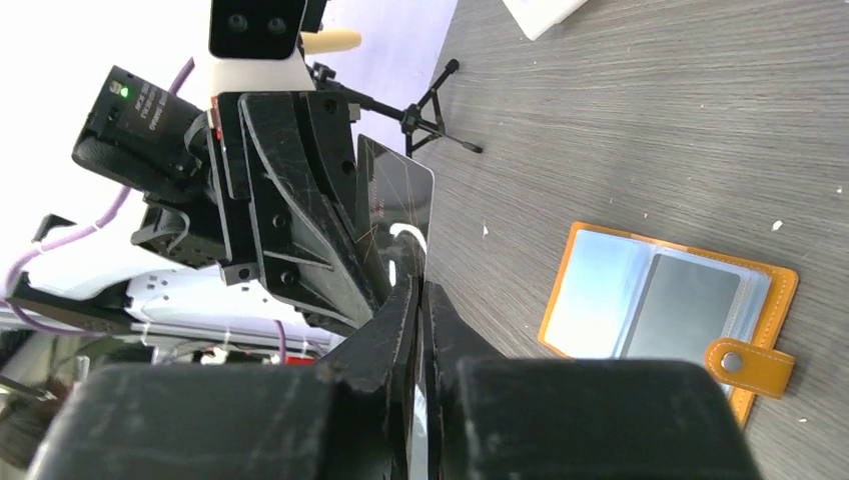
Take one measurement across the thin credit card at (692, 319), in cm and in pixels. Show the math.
Physical size ≈ 5.0 cm
Endpoints: (639, 301), (722, 330)
Size in the image = √((722 - 639)² + (330 - 301)²) = 88 px
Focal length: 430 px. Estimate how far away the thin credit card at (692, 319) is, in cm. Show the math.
Distance = focal length · physical size / size in the image = 430 · 5.0 / 88 = 24.4 cm
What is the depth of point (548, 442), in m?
0.030
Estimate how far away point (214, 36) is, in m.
0.197
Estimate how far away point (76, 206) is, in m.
0.634
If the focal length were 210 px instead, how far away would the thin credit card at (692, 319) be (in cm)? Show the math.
Distance = focal length · physical size / size in the image = 210 · 5.0 / 88 = 11.9 cm
